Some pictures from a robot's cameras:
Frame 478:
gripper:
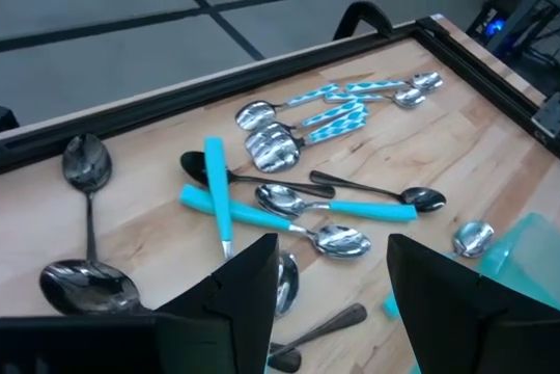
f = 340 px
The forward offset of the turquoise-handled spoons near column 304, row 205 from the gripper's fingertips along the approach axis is two hundred thirty-six millimetres.
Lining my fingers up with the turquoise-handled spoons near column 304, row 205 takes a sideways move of ten millimetres to the left.
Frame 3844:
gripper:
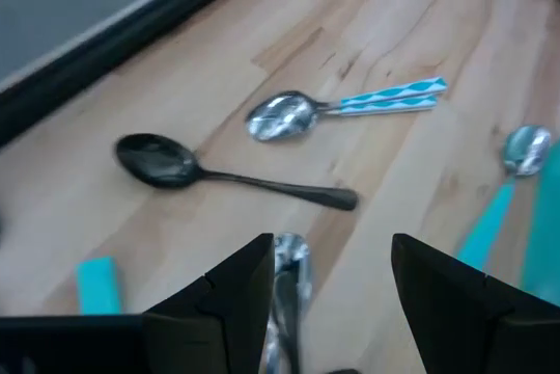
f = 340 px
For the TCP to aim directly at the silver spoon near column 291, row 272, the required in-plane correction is eighteen millimetres to the left and sixty-three millimetres down.
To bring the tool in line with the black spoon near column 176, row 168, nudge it left.
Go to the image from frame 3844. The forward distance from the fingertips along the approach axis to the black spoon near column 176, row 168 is one hundred eighteen millimetres.
